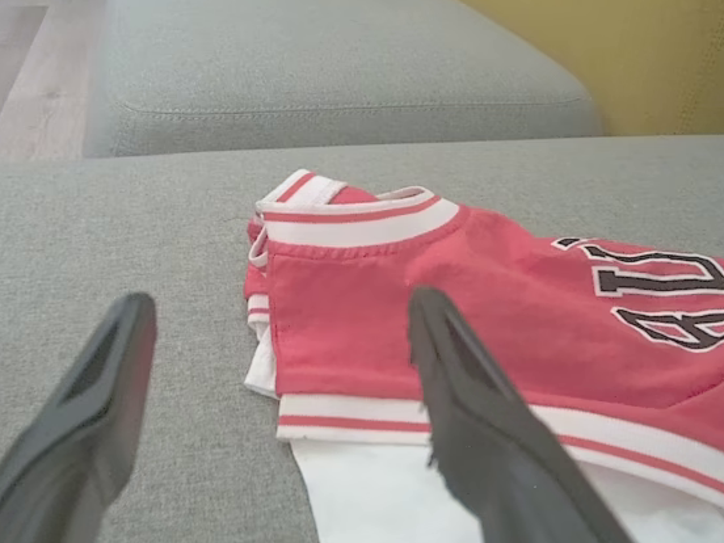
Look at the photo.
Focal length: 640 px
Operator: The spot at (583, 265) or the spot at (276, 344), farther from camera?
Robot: spot at (583, 265)
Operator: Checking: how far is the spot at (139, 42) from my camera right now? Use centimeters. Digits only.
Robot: 69.7
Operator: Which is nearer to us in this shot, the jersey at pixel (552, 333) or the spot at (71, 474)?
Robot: spot at (71, 474)
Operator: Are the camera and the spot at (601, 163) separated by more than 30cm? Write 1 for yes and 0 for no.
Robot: 1
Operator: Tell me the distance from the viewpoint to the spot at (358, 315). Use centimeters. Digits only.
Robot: 24.8
